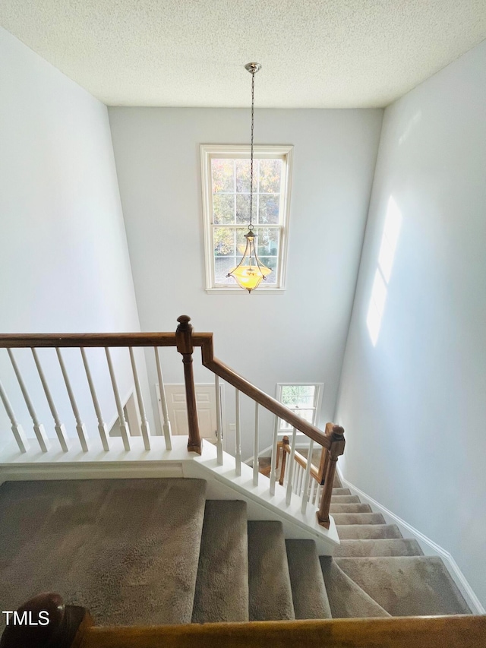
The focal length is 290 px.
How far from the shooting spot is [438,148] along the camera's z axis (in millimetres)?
2186

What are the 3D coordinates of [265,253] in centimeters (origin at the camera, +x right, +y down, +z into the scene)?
(29, -91, 376)

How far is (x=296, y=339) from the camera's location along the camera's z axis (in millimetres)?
4203

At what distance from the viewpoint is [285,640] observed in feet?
1.69

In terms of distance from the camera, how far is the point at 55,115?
7.18ft

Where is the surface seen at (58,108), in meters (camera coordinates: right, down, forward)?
(-1.41, -1.65, 2.23)

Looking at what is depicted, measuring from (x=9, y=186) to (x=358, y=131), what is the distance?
3.29m

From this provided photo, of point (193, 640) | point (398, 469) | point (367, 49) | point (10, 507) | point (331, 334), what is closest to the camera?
point (193, 640)

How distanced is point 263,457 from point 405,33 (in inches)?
206

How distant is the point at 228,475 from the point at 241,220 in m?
2.91

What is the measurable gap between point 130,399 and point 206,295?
64.0 inches

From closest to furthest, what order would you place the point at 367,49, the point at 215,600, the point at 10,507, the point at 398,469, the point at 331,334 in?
the point at 215,600 < the point at 10,507 < the point at 367,49 < the point at 398,469 < the point at 331,334

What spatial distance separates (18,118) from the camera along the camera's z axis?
183 cm

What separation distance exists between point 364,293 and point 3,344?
11.4ft

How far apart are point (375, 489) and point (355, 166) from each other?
3532 mm

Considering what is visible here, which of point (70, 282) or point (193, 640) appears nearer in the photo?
point (193, 640)

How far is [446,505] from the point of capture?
1.93m

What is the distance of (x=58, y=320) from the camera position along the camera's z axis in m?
2.22

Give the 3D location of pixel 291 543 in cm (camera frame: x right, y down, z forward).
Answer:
(29, 131, 173)

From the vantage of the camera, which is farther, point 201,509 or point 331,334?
point 331,334

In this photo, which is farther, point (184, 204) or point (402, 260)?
point (184, 204)

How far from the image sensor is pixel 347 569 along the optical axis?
5.87ft

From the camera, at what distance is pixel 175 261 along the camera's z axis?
375 cm
